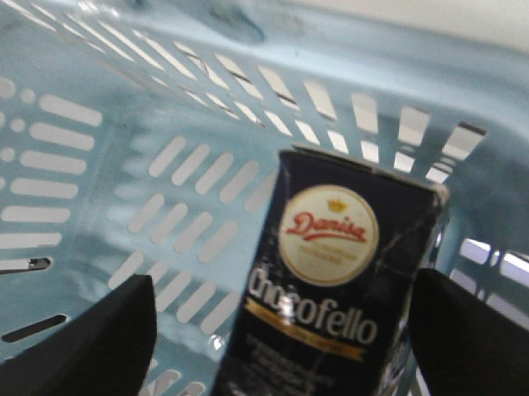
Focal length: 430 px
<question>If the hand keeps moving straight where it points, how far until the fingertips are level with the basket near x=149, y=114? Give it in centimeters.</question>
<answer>Roughly 20.9 centimeters.</answer>
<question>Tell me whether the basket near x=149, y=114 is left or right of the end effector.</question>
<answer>Left.</answer>
